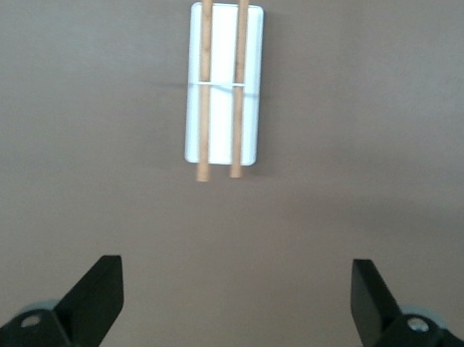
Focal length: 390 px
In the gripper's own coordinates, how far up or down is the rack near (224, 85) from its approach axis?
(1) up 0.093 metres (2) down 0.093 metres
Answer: 1
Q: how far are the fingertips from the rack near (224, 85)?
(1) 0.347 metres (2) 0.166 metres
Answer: 1
